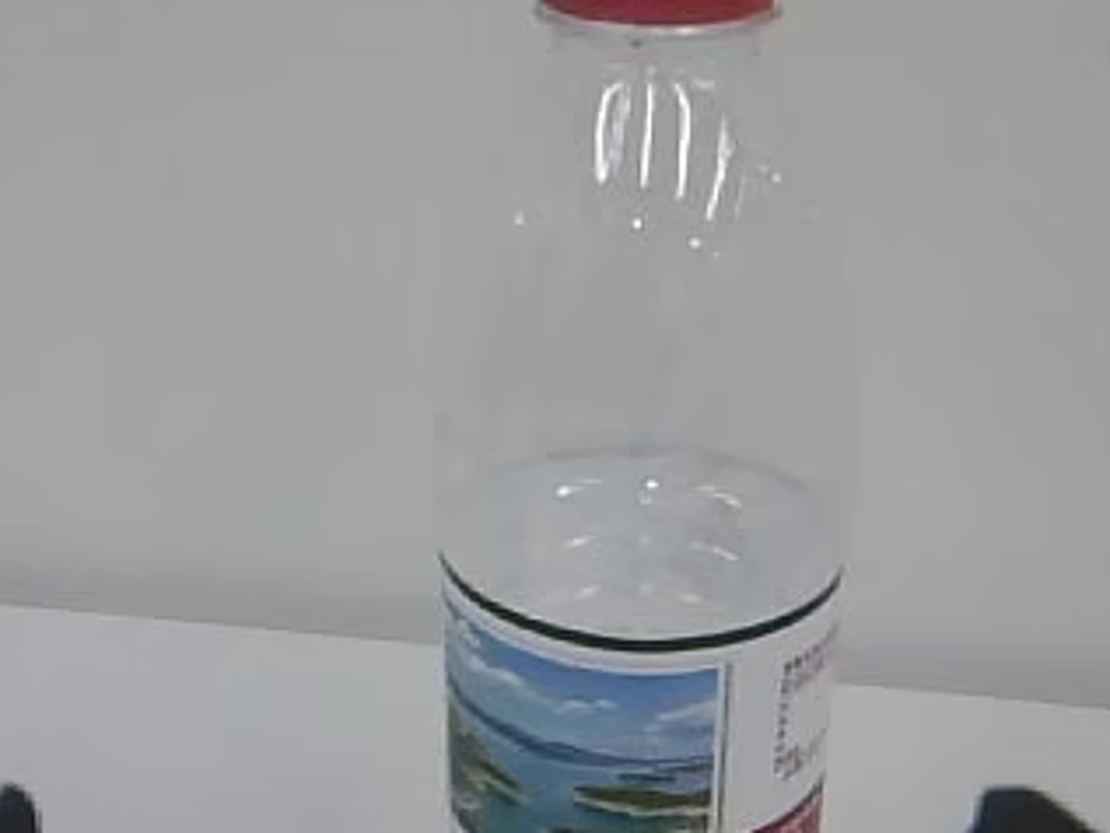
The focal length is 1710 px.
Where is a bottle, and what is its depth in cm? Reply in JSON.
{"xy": [642, 428], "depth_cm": 23.9}
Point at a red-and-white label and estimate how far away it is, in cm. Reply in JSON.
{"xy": [635, 785], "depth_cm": 25.2}
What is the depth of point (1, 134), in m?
0.459
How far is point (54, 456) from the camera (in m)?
0.504
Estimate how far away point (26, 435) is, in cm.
50.2
